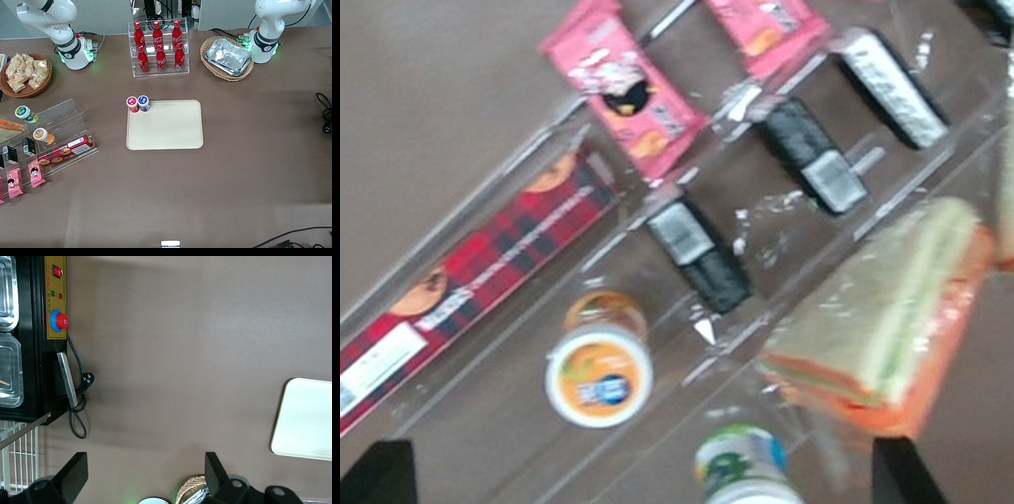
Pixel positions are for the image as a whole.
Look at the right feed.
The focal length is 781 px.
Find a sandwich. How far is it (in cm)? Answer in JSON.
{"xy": [883, 310], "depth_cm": 37.1}
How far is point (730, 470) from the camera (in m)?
0.408
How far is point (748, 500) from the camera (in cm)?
37.8
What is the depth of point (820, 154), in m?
0.434
